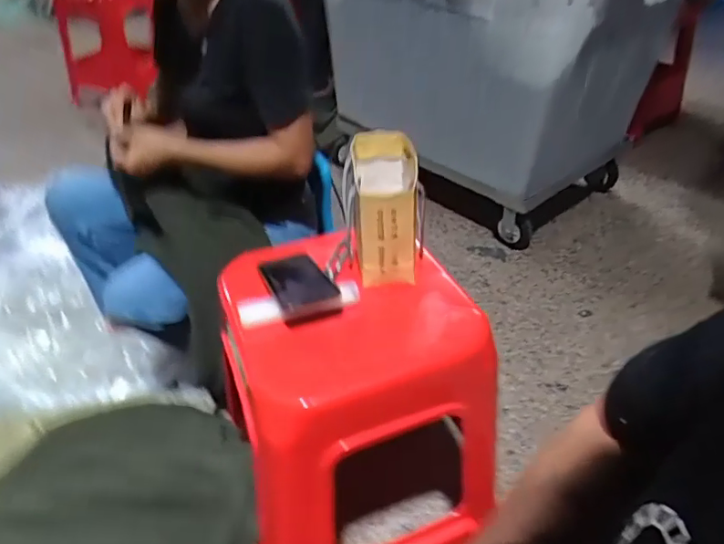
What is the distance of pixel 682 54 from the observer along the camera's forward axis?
2275 millimetres

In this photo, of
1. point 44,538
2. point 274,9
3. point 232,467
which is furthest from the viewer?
point 274,9

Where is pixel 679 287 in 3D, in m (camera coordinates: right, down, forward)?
(0.887, 0.045, 1.520)

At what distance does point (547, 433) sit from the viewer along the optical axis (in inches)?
45.13

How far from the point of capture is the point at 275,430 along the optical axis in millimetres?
615

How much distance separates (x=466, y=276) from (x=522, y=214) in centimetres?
23.5

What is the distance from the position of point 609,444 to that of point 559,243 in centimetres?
144.8

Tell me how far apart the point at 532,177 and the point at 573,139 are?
169 millimetres

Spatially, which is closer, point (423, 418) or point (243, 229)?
point (423, 418)

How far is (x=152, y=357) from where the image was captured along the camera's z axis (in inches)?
49.79

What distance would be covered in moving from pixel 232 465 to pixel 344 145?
1495 mm

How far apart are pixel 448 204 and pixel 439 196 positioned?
0.179 ft

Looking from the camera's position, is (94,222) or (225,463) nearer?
(225,463)

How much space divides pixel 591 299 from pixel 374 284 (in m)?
0.96

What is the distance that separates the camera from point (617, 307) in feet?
4.78

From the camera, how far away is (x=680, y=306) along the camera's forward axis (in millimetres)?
1463

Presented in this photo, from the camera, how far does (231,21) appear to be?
0.91 m

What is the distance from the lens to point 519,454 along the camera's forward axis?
3.640ft

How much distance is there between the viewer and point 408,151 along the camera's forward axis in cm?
75.2

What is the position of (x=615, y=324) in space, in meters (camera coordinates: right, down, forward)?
(0.652, 0.135, 1.403)

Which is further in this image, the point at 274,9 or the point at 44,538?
the point at 274,9

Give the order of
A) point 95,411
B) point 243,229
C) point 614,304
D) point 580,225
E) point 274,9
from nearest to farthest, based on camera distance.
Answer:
point 274,9
point 243,229
point 95,411
point 614,304
point 580,225

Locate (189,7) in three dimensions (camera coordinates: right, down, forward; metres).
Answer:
(-0.283, -0.432, 0.891)
